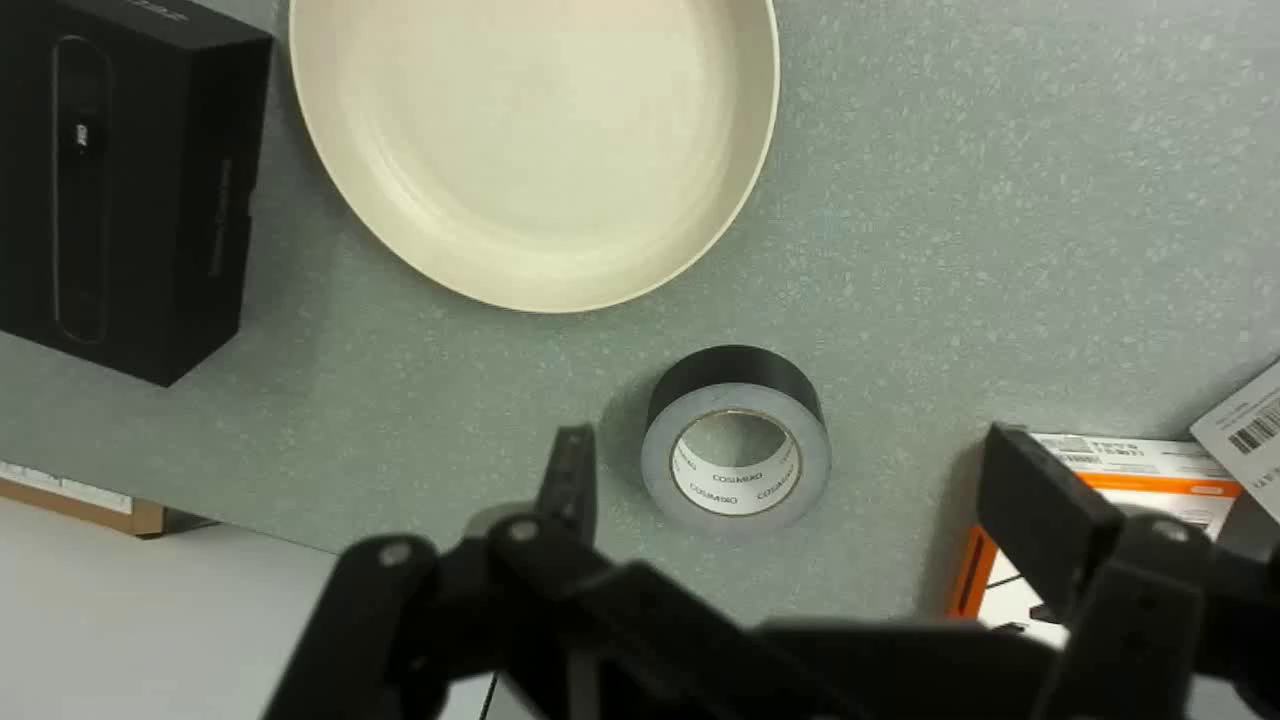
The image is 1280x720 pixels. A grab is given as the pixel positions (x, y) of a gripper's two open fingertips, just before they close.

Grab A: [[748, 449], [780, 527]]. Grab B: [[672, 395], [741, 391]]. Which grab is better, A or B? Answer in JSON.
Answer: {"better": "A", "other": "too_narrow"}

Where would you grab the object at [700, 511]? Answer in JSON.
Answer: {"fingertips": [[629, 438], [695, 438]]}

